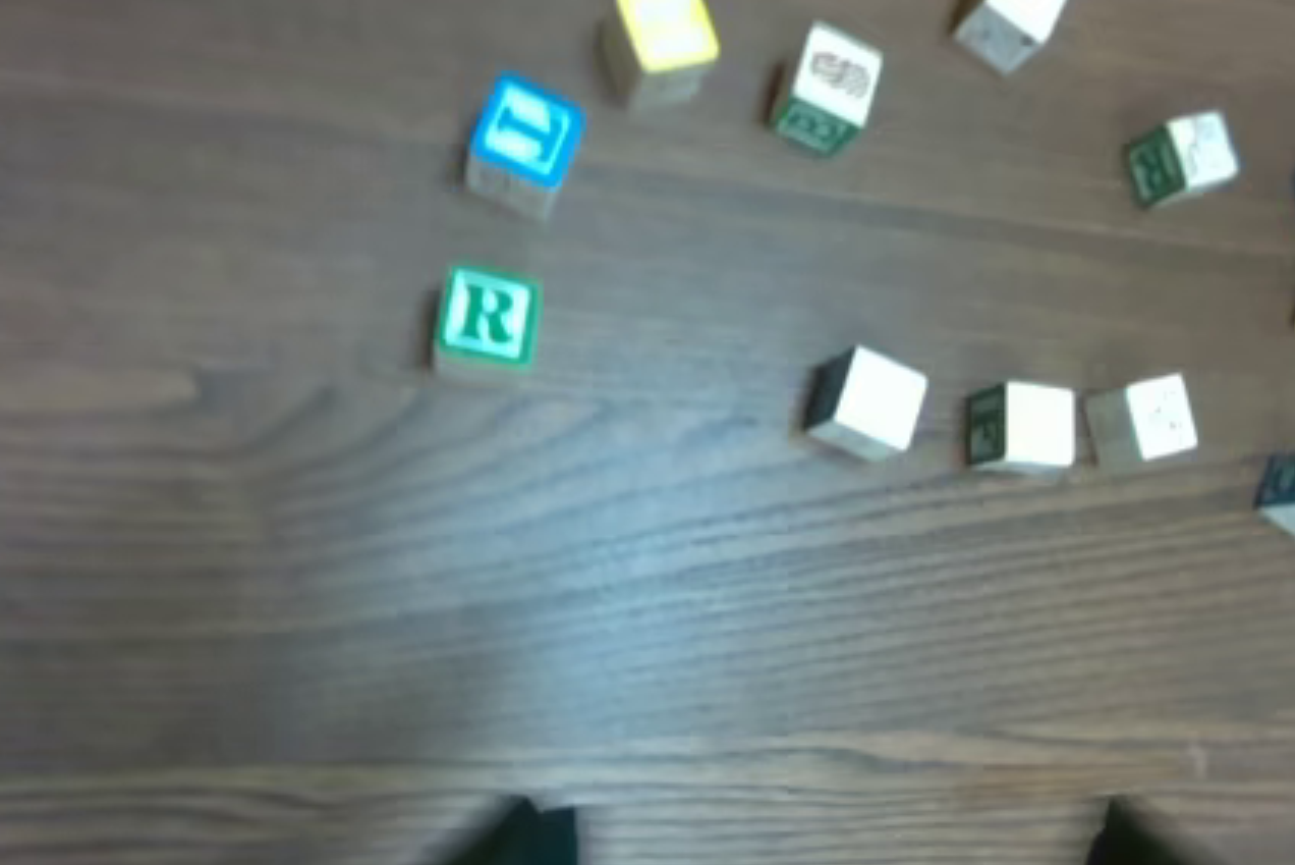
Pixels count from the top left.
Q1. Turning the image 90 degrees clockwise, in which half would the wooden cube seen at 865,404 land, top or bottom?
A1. bottom

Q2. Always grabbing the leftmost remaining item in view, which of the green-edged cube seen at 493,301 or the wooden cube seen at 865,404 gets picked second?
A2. the wooden cube

